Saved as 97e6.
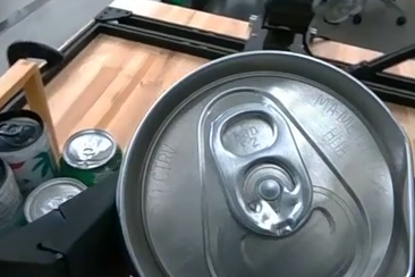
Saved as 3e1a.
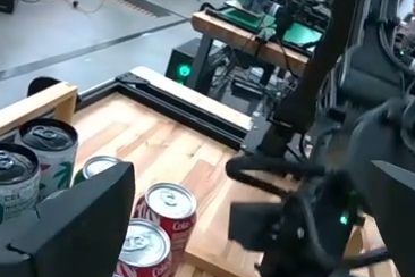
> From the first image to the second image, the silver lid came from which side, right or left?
Left
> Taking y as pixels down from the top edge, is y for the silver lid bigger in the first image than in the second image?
No
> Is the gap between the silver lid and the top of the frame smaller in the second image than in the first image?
No
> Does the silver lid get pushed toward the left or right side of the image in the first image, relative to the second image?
Left
